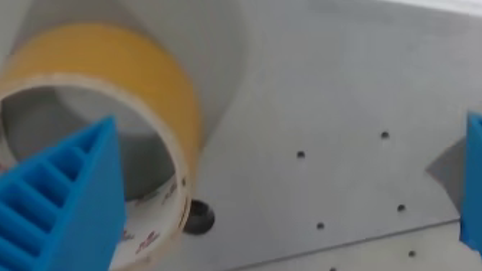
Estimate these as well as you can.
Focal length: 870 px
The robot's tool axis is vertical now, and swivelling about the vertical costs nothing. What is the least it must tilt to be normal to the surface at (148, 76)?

About 89°.

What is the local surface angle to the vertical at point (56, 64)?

About 2°.

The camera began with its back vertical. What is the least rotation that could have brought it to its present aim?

About 63°.

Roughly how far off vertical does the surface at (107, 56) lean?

About 1°.

